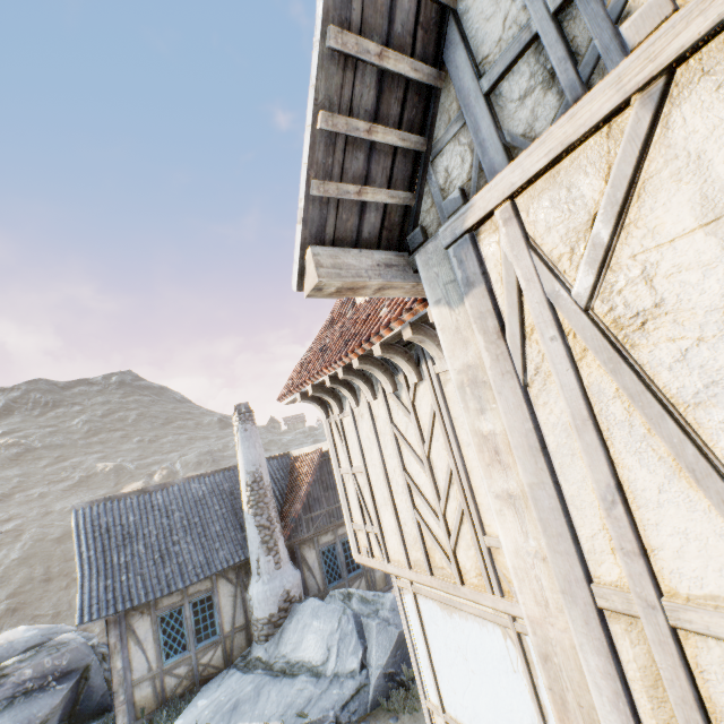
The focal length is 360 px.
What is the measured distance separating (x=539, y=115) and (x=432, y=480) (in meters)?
3.53

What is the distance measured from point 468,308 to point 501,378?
1.40 ft

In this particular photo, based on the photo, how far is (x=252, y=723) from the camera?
8.34 metres

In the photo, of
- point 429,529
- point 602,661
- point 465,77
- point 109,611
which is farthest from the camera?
point 109,611

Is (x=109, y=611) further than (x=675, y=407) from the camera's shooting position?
Yes

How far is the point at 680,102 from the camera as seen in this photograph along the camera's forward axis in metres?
1.22

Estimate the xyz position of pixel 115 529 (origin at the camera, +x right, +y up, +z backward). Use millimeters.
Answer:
(-7896, -5391, -11617)

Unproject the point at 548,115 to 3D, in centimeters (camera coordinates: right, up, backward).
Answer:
(92, 122, -179)

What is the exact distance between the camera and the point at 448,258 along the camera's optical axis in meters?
2.15

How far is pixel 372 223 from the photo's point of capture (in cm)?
251

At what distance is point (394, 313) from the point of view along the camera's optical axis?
151 inches

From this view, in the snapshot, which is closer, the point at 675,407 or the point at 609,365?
the point at 675,407

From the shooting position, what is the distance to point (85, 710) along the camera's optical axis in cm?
1039

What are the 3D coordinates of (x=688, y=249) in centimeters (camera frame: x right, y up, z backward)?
(112, 39, -124)

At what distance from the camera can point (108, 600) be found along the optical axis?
995 centimetres

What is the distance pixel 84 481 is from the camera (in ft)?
185

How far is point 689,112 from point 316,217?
1.75 metres

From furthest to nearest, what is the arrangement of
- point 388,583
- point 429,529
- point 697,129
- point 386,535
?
point 388,583 → point 386,535 → point 429,529 → point 697,129

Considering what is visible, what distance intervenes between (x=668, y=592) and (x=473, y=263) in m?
1.63

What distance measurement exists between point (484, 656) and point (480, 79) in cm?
605

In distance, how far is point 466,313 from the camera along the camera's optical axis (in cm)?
208

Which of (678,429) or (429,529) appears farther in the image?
(429,529)

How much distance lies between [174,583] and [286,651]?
382 centimetres
